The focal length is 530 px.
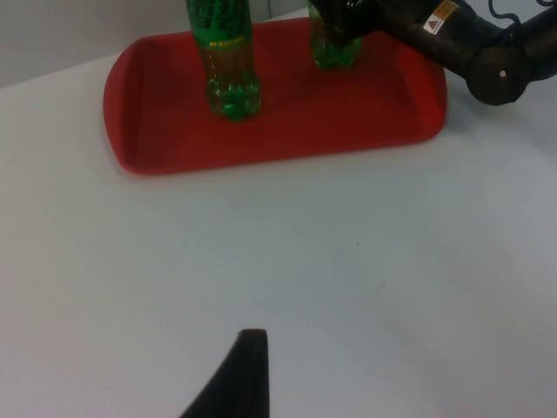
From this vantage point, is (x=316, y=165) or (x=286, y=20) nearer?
(x=316, y=165)

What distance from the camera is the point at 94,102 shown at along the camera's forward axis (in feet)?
2.158

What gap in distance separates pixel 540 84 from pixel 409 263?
1.012 ft

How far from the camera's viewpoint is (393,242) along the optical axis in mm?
493

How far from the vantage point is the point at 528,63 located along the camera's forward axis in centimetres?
47.5

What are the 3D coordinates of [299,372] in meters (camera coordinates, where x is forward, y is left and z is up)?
(0.419, -0.014, -0.120)

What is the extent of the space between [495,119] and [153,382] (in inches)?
17.47

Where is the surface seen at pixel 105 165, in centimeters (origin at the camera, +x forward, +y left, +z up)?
(58.4, 19.2, 5.9)

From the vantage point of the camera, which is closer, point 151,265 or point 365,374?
point 365,374

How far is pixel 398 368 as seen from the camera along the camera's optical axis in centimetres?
41.6

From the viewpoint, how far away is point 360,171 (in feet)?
1.817

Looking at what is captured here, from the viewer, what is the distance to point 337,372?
417 mm

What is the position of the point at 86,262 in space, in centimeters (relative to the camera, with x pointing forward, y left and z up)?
(50.1, 18.2, -4.1)

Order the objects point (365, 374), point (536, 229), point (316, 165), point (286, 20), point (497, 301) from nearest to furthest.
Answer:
point (365, 374)
point (497, 301)
point (536, 229)
point (316, 165)
point (286, 20)

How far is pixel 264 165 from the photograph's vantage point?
569 mm

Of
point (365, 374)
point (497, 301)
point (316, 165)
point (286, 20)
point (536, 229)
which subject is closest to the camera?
point (365, 374)

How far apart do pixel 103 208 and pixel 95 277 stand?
0.277 ft

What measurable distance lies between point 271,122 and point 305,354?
0.933ft

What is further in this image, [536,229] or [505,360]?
[536,229]

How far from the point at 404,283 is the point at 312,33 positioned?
1.138ft

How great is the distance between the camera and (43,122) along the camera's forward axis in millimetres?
639

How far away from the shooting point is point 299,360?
0.425 m

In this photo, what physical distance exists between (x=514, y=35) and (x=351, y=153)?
0.613ft
